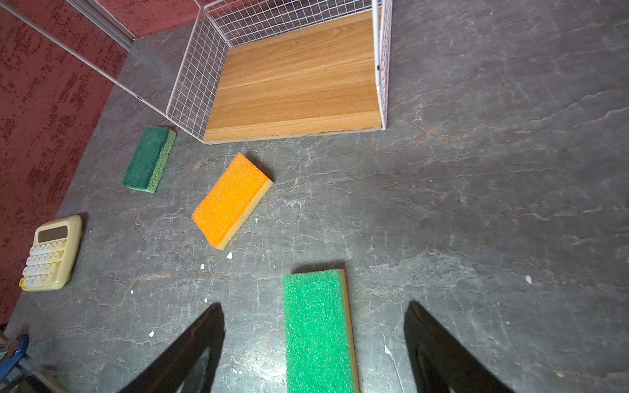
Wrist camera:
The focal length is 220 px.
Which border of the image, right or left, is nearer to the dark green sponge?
left
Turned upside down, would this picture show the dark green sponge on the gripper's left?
no
